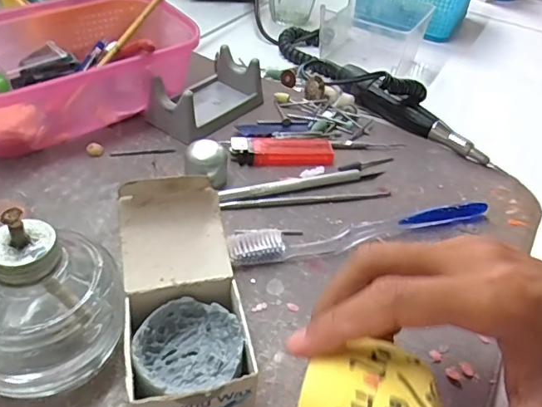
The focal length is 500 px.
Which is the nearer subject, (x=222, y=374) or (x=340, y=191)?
(x=222, y=374)

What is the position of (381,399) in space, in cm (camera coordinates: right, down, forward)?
(4.0, 7.0, 18.3)

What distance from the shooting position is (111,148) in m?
0.377

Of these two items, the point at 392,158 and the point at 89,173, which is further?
the point at 392,158

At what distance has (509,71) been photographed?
0.631 meters

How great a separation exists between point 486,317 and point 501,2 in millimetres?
675

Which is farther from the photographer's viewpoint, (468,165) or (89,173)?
(468,165)

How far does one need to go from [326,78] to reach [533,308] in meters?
0.351

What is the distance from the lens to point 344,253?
12.65 inches

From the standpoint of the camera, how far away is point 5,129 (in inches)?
13.23

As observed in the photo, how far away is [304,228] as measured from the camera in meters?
0.333

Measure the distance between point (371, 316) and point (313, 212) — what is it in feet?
0.526

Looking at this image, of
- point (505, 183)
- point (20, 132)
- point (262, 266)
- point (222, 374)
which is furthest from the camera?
point (505, 183)

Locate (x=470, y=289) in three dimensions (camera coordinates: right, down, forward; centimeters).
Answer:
(7.5, 3.2, 19.0)

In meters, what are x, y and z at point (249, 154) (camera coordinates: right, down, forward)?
(-0.016, -0.037, 0.370)

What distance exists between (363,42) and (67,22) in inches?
12.10

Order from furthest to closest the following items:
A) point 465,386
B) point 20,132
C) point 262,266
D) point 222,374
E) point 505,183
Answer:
point 505,183
point 20,132
point 262,266
point 465,386
point 222,374

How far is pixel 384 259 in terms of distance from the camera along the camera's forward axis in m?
0.209

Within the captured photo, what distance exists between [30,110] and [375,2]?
15.34 inches

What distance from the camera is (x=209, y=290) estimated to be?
251mm

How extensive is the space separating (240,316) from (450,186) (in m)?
0.220

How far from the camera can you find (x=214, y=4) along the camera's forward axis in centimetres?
62.2

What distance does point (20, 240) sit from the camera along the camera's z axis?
0.212m
